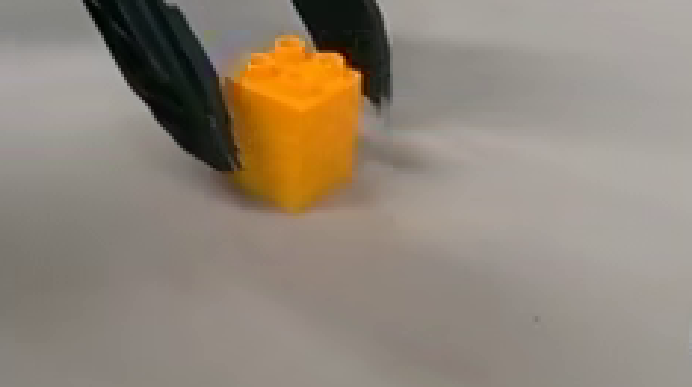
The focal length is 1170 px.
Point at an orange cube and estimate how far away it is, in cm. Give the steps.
Position in the image: (294, 98)
Edges: (292, 39), (292, 211)
Size in pixels = 211 − 39 = 172 px
Real size ≈ 5.0 cm
Distance from the camera = focal length × real size / size in pixels = 1170 × 5.0 / 172 = 34.0 cm
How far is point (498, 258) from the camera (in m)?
0.327
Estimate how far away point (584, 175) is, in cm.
36.5
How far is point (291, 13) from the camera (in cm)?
45.3
